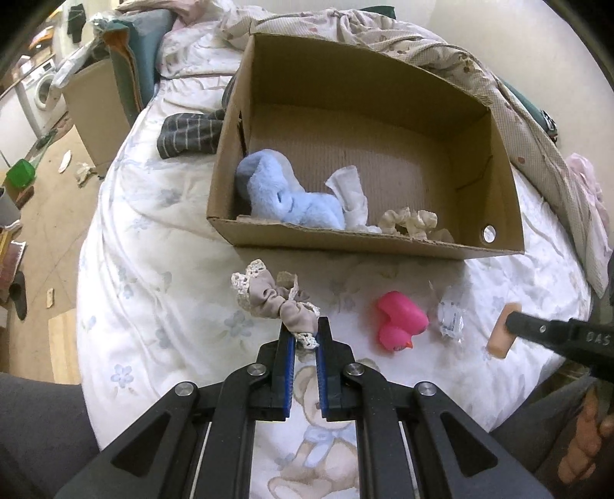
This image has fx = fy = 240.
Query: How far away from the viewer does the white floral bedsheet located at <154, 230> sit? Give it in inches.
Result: 7.9 in.
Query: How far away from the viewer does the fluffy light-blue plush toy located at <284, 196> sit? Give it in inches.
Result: 6.2 in.
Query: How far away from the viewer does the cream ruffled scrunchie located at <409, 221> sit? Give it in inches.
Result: 8.4 in.
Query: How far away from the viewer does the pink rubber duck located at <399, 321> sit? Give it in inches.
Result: 6.8 in.
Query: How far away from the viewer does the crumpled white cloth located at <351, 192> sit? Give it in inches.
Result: 7.9 in.
